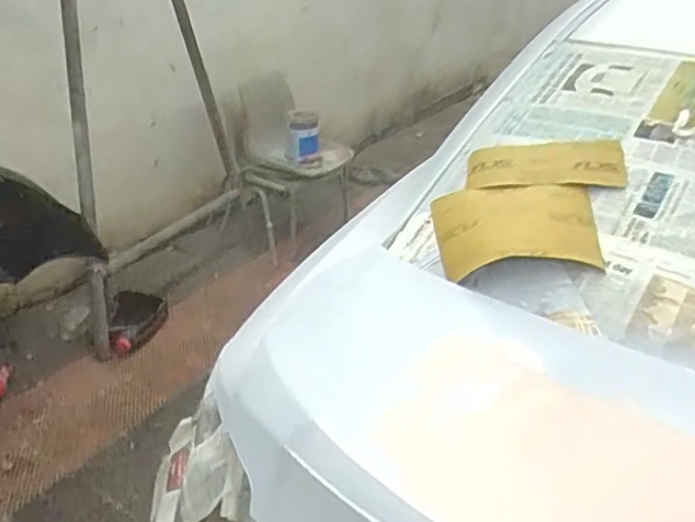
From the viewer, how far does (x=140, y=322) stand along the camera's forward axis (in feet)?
8.067

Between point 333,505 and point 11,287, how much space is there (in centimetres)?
208.7

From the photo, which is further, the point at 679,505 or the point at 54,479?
the point at 54,479

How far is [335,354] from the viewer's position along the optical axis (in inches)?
29.12

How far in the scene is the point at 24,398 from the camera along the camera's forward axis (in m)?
2.102

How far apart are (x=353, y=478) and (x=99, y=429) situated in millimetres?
1725

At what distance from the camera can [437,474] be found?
0.626 m

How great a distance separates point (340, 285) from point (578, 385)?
1.008ft

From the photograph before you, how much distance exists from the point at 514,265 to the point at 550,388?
0.209m

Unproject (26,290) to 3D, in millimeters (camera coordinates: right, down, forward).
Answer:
(-1155, 105, 2383)

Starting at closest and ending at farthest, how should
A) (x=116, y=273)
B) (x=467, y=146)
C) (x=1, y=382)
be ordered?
(x=467, y=146), (x=1, y=382), (x=116, y=273)

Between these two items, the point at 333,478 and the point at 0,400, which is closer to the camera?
the point at 333,478

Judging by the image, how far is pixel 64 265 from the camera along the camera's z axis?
7.518 feet

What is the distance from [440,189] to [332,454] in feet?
1.736

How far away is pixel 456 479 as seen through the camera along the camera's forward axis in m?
0.622

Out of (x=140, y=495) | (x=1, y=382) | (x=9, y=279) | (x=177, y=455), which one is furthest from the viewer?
(x=9, y=279)

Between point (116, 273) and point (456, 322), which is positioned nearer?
point (456, 322)

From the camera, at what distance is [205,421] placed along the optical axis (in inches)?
32.40

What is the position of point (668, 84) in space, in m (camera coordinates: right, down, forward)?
(0.517, -0.283, 1.066)

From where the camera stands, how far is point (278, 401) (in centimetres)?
66.7

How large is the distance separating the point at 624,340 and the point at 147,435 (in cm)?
165.4

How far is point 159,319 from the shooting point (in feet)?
8.220

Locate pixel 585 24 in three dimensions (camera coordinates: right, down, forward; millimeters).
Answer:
(461, -457, 1280)
